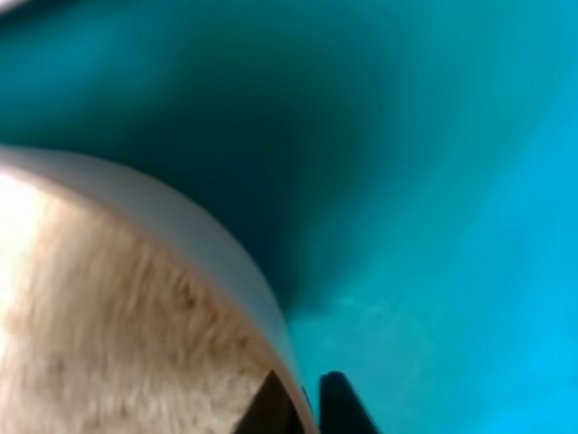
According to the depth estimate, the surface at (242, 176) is 9.8 cm from the camera.
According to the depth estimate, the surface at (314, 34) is 8.9 cm from the camera.
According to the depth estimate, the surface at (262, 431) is 6.6 cm from the camera.
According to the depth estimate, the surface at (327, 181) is 9.8 cm from the camera.
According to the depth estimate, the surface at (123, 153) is 9.6 cm from the camera.
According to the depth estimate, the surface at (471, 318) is 11.0 cm from the camera.
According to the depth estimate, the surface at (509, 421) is 12.1 cm from the camera.
